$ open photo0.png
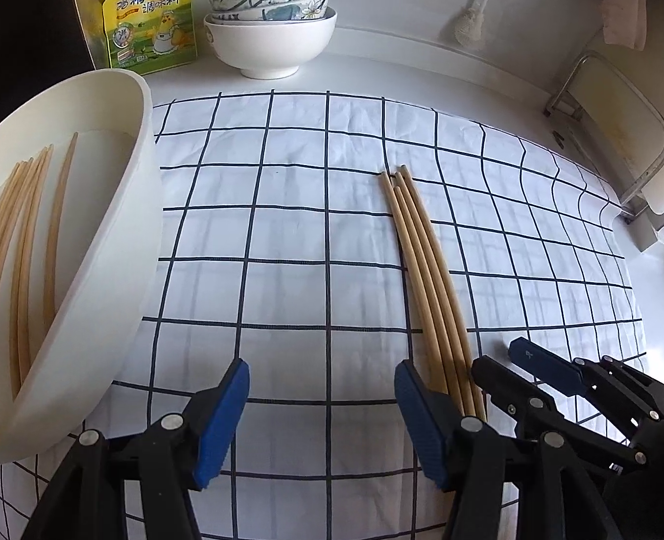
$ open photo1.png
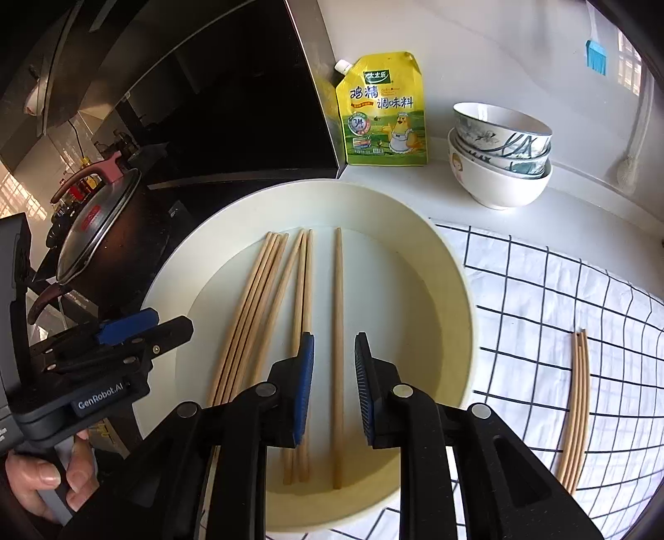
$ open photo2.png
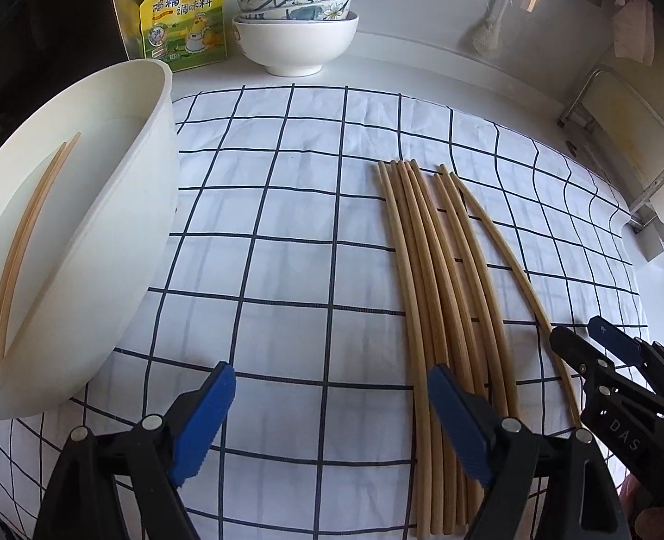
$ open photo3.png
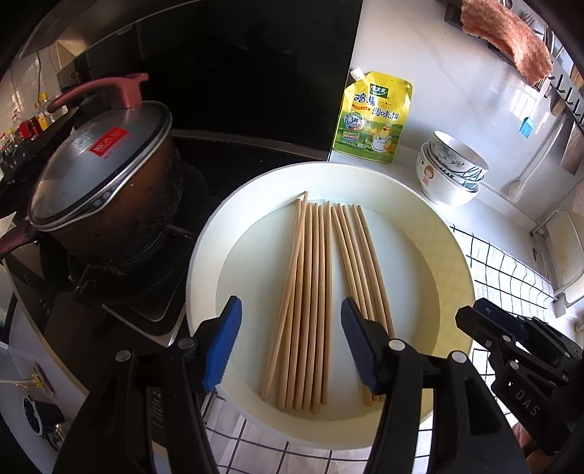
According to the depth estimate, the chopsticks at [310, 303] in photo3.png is 216 mm from the camera.
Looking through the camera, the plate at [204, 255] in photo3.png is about 188 mm away.
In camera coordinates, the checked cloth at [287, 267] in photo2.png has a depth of 153 mm.
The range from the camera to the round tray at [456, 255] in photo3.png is 210 mm.
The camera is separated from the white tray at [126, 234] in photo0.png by 95 mm.
